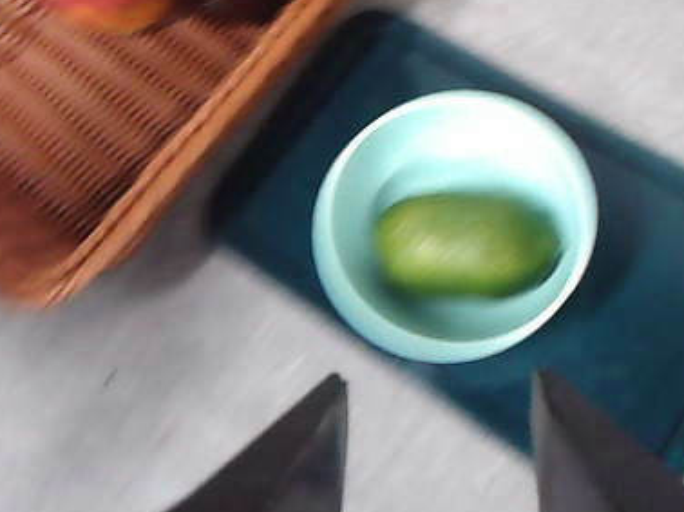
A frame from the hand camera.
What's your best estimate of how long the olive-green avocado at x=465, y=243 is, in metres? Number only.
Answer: 0.084
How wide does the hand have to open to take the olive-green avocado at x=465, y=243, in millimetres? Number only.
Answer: 46
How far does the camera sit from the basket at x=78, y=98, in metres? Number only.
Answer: 0.452
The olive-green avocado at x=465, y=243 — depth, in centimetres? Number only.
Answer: 35.2
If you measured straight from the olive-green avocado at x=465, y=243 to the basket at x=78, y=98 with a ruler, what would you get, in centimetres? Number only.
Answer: 24.5
